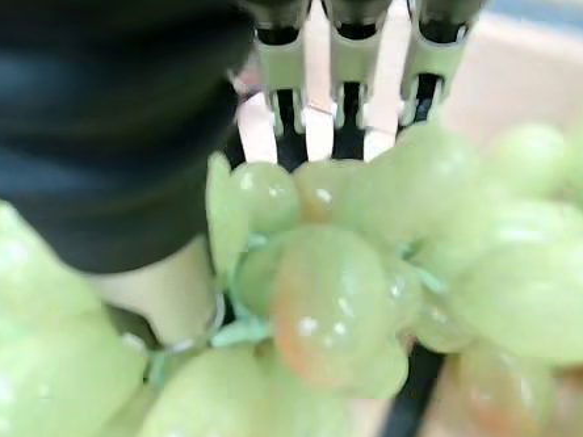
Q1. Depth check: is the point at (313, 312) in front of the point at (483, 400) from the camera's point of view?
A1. yes

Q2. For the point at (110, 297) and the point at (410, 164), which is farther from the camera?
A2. the point at (410, 164)

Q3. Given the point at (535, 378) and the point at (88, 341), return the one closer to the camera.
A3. the point at (88, 341)

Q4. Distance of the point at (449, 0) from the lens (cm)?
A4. 9.9 centimeters

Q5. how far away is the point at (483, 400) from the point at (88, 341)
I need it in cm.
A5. 10.4 centimeters

